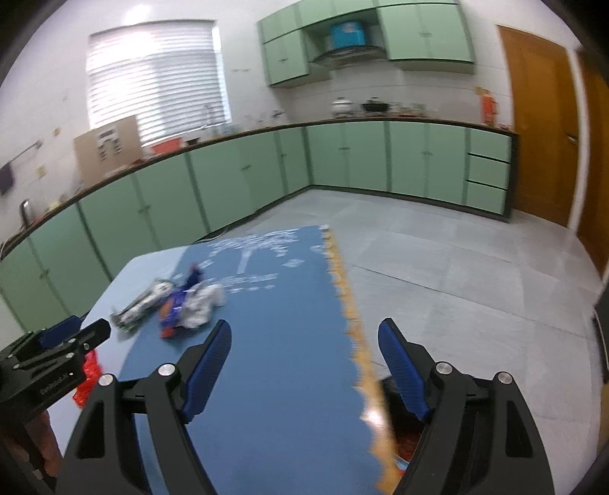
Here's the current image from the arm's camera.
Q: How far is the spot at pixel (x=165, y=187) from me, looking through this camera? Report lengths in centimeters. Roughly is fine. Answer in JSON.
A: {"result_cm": 138}
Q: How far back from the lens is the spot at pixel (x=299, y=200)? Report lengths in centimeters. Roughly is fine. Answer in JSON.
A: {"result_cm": 237}
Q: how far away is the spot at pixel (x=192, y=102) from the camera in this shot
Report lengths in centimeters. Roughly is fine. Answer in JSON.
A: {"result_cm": 173}
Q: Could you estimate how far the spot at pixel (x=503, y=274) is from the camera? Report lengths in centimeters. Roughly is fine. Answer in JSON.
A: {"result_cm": 96}
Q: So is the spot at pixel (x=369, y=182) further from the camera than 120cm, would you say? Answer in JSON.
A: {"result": true}
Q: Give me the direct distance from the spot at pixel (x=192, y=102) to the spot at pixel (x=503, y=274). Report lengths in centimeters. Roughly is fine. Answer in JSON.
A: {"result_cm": 287}
